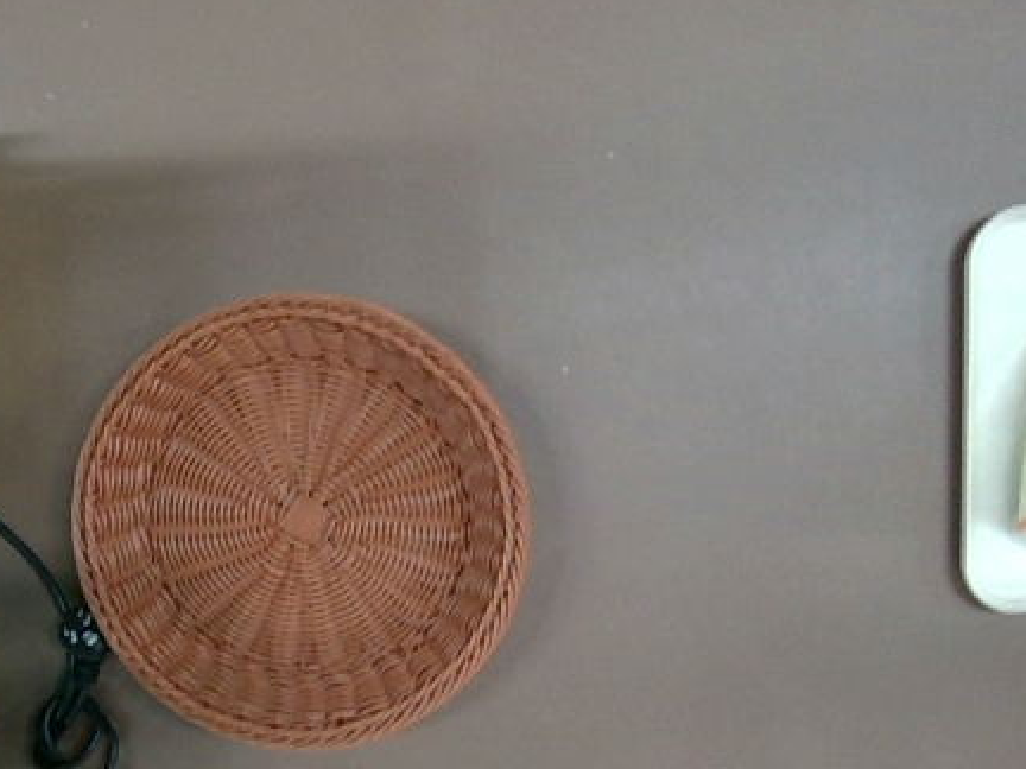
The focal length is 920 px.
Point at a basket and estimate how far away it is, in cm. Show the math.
Location: (302, 490)
Edges: (74, 520), (528, 520)
Span in pixels = 528 − 74 = 454 px
Actual span ≈ 28.9 cm
Distance = focal length × actual span / span in pixels = 920 × 28.9 / 454 = 58.6 cm
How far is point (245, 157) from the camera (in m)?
0.613
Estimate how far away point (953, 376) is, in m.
0.611
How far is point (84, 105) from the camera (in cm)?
61.3
